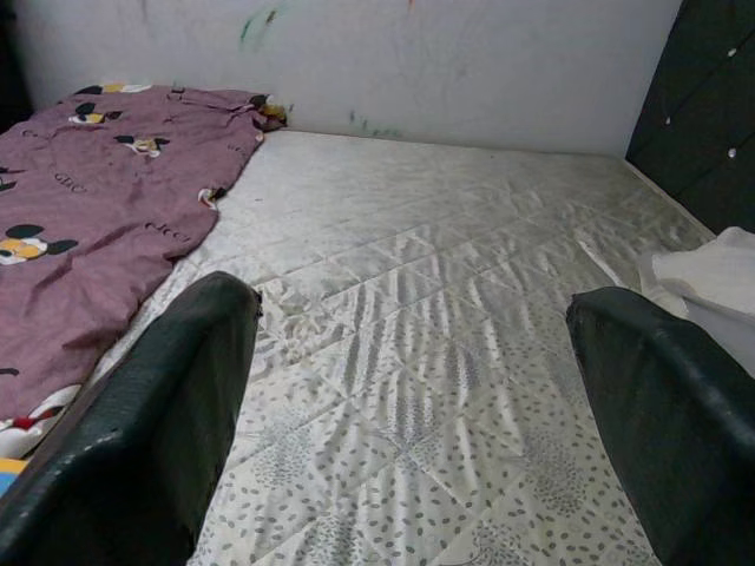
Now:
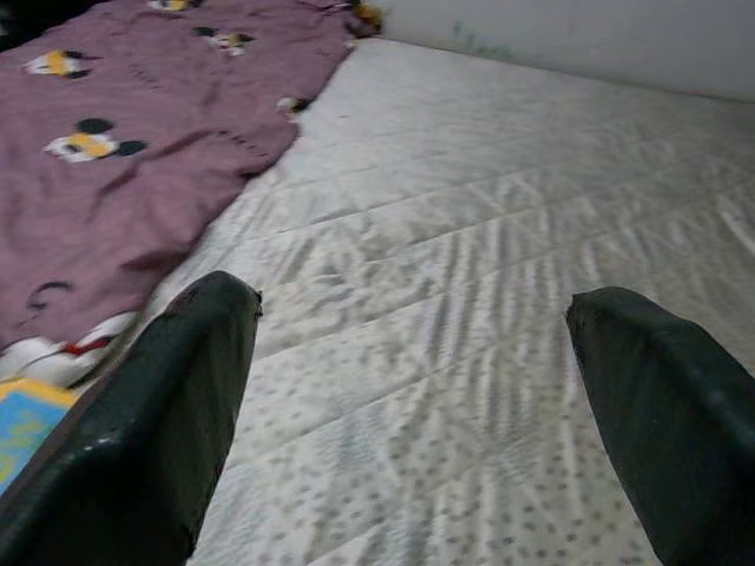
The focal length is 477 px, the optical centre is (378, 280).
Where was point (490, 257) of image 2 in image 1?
[392, 300]
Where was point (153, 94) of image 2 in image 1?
[80, 198]
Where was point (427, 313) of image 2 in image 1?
[341, 351]
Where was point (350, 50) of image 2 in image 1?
[260, 142]
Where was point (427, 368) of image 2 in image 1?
[344, 394]
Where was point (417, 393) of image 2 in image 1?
[336, 415]
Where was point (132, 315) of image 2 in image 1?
[78, 387]
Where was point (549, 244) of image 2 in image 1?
[440, 284]
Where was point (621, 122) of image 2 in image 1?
[495, 179]
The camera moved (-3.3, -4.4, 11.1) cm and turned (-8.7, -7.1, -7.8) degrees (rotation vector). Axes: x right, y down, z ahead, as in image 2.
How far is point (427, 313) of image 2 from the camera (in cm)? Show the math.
Same point in image 1: (341, 351)
Lens distortion: small
With the camera's turn undone = (341, 351) rotated by (8.7, 7.1, 7.8) degrees = (396, 277)
Disparity in y = 277 - 313 = -36 px
Pixels from centre = 277 - 280 = -3 px
Depth = (focal length · move down - pixels from centre · move ahead) / disparity = (477 · (-4.4) - (-3) · 11.1) / (-36) = (-2098.8 - (-33.3)) / (-36) = -2065.5 / (-36) = 57.4 cm
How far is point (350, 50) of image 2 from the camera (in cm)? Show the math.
Same point in image 1: (260, 142)
Lens distortion: small
With the camera's turn undone = (260, 142) rotated by (8.7, 7.1, 7.8) degrees = (341, 52)
Disparity in x = 341 - 350 = -9 px, too small to triangulate
Estimated depth ≈ 119.4 cm
